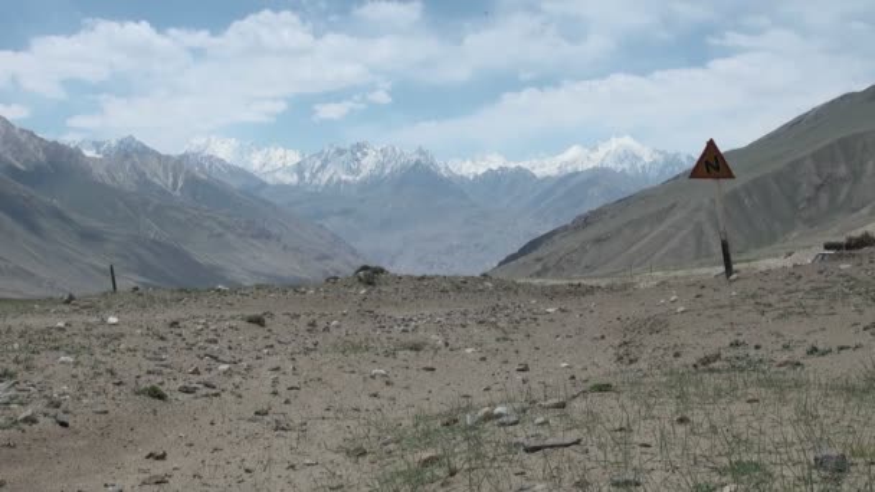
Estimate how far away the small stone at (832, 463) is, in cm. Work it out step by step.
Edge pixels: (814, 463), (850, 463)
True size ≈ 30.3 cm
Apparent size = 850 - 814 = 36 px
Focal length ≈ 820 px
Distance from the camera = focal length × true size / apparent size = 820 × 30.3 / 36 = 690.2 cm
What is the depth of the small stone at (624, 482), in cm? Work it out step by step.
Edge pixels: (610, 483), (641, 483)
True size ≈ 27.1 cm
Apparent size = 641 - 610 = 31 px
Distance from the camera = focal length × true size / apparent size = 820 × 27.1 / 31 = 716.8 cm
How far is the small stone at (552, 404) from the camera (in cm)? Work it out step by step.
Edge pixels: (538, 404), (566, 403)
True size ≈ 37.0 cm
Apparent size = √((566 - 538)² + (404 - 403)²) = 28 px
Distance from the camera = focal length × true size / apparent size = 820 × 37.0 / 28 = 1083.6 cm
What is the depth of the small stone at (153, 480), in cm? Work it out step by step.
Edge pixels: (141, 481), (169, 480)
True size ≈ 33.2 cm
Apparent size = √((169 - 141)² + (481 - 480)²) = 28 px
Distance from the camera = focal length × true size / apparent size = 820 × 33.2 / 28 = 972.3 cm
